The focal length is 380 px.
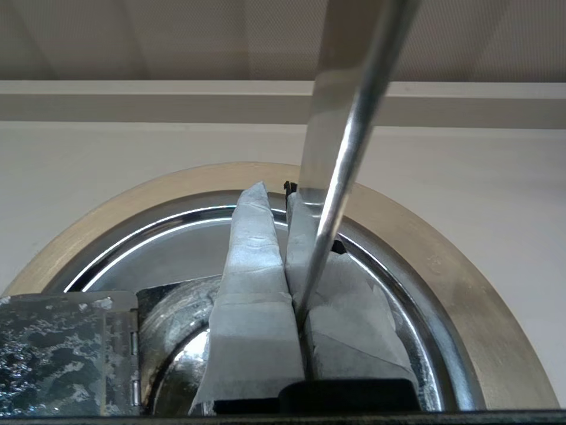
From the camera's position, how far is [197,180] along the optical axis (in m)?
0.249

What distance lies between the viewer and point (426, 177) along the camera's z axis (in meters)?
0.272

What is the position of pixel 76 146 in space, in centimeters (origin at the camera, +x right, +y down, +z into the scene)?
(-16.0, -5.1, 28.0)

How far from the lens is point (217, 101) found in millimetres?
280

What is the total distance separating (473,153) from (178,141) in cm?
21.6

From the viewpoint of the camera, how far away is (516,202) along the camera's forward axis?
10.38 inches

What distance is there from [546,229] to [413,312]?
0.112m

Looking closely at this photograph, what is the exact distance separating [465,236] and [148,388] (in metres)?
0.207

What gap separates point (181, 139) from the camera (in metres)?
0.286

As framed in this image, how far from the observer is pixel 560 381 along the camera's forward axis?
205 mm

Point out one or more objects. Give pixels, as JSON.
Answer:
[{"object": "handle", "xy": [342, 147]}]

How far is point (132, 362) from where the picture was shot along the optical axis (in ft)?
0.611

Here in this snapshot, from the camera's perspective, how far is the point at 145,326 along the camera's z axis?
20.3cm

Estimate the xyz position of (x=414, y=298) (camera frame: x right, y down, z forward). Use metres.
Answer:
(0.073, 0.048, 0.218)

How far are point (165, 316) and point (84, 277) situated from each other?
55 millimetres
